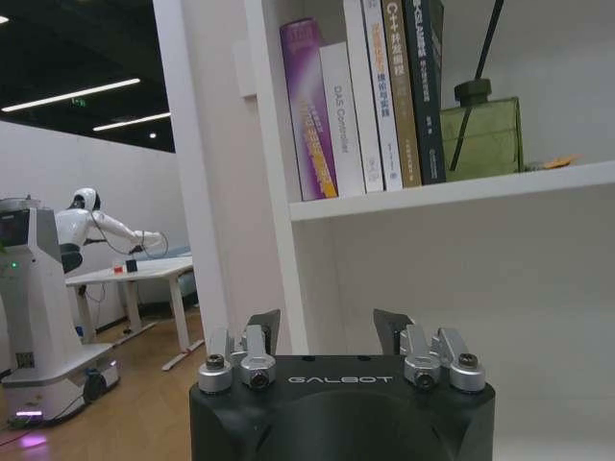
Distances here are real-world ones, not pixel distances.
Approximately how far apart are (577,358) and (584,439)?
12.0 centimetres

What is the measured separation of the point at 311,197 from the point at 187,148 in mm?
328

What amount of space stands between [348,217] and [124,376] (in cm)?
282.8

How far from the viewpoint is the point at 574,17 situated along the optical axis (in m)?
0.518

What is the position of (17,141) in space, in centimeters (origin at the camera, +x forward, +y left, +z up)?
(358.5, 277.5, 88.8)

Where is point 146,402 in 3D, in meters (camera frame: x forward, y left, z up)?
(2.341, 1.008, -1.056)

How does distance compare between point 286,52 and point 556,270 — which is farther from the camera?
point 556,270

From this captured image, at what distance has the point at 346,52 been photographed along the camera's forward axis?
41.3 centimetres

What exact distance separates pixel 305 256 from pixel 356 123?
0.526 feet

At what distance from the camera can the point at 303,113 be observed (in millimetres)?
433

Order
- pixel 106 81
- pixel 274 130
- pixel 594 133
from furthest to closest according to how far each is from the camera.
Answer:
pixel 106 81
pixel 594 133
pixel 274 130

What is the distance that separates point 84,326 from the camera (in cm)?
328.8

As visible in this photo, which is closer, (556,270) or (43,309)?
(556,270)

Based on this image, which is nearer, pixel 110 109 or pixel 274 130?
pixel 274 130

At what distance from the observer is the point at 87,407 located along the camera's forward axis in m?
2.373

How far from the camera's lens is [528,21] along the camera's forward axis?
53.0 cm

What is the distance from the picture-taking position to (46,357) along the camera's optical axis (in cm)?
219.3

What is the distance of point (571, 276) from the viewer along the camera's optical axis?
554 mm

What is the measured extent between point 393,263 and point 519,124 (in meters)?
0.270

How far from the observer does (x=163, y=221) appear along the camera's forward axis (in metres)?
5.243

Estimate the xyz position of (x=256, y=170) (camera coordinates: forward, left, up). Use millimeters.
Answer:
(650, 89, 110)

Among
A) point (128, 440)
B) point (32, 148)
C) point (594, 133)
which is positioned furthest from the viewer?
point (32, 148)

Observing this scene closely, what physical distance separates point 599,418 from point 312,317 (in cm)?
44.4
